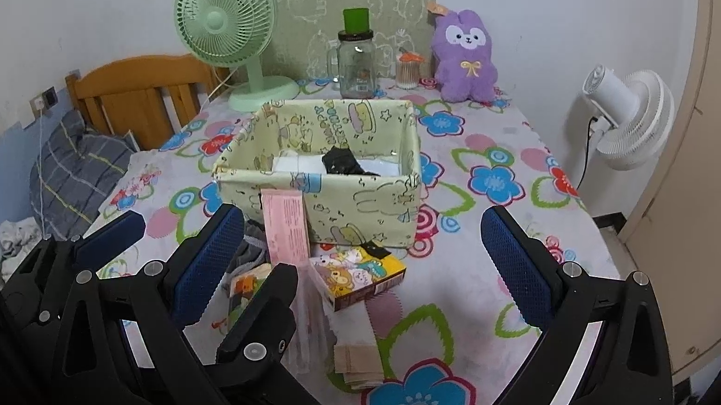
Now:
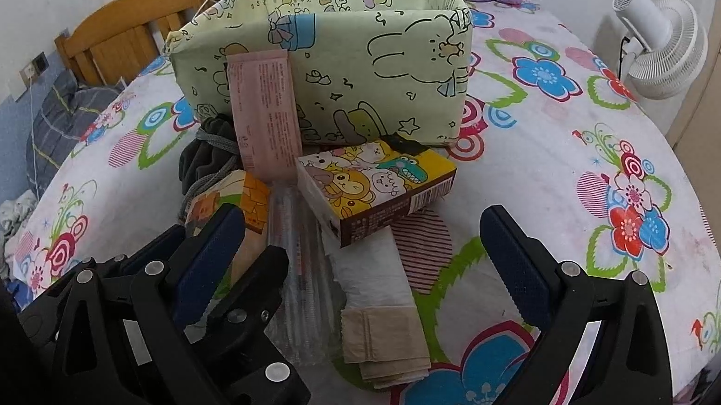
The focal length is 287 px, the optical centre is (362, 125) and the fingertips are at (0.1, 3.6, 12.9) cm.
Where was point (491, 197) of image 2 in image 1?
[432, 282]
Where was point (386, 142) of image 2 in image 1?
[364, 248]
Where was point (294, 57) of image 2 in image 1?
[306, 196]
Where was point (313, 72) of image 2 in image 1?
[318, 205]
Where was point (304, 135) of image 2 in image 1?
[311, 237]
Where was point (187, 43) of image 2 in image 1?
[232, 176]
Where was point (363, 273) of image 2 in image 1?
[347, 326]
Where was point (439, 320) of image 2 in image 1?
[391, 354]
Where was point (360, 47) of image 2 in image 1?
[349, 196]
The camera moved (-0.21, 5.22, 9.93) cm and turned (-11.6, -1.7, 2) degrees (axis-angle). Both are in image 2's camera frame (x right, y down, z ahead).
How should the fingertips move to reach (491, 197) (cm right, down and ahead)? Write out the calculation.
Same point in image 1: (432, 282)
Lens distortion: noticeable, but triangulation still works here
Corrected for the turn = (432, 282) rotated by (11.6, 1.7, -2) degrees = (439, 212)
Parallax in x = 439 - 491 = -52 px
Pixels from centre = 439 - 362 = 77 px
Depth = (focal length × move right - pixels from centre × move ahead) / parallax = (287 × (-0.21) - 77 × 9.93) / (-52) = (-60.27 - 764.61) / (-52) = -824.88 / (-52) = 15.9 cm
Right of the camera ≈ 7.9 cm
Down from the camera ≈ 4.4 cm
Offset = (right, down, depth) - fingertips = (7.9, 4.4, 15.9) - (0.1, 3.6, 12.9) = (7.8, 0.8, 3.0) cm
Between the fingers? no
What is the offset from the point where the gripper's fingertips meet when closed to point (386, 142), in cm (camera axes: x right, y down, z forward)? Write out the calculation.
Same point in image 1: (364, 248)
Lens distortion: too large to triangulate
Estimated depth ≈ 17.1 cm
Right of the camera = (x - centre x) × depth / focal length = (386 - 362) × 17.1 / 287 = 1.4 cm
Down from the camera = (y - centre y) × depth / focal length = (142 - 125) × 17.1 / 287 = 1.0 cm
Offset = (right, down, depth) - fingertips = (1.4, 1.0, 17.1) - (0.1, 3.6, 12.9) = (1.3, -2.6, 4.2) cm
Between the fingers? no
